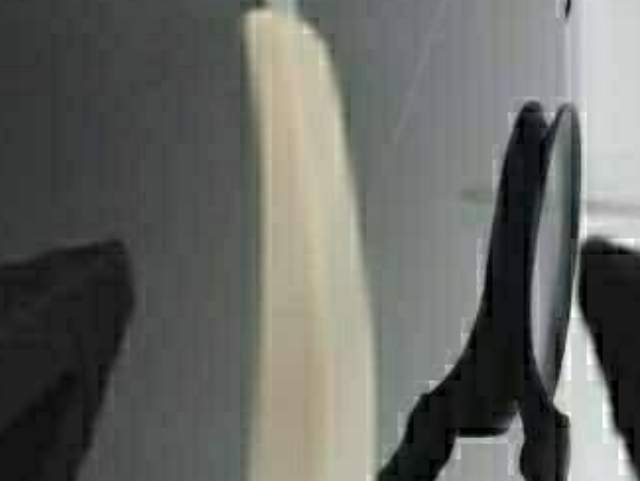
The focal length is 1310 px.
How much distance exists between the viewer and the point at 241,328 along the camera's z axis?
0.290 m

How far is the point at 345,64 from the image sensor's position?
0.349 meters

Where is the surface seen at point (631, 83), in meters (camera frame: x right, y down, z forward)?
(0.204, -0.103, 0.850)

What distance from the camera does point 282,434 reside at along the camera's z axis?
15.1 centimetres

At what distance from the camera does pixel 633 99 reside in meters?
0.856

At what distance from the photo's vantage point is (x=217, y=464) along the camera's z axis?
0.284 m

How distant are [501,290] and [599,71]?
0.264m

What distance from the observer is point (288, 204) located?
15.6 cm

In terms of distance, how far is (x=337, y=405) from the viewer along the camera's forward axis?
0.155 m

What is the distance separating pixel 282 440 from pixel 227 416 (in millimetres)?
137

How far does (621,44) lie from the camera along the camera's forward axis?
839 mm

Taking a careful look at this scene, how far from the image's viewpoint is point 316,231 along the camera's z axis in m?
0.156

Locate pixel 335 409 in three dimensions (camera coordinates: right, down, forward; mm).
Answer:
(2, 20, 154)

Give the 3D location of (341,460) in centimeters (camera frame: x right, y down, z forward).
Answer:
(0.3, 2.6, 15.7)
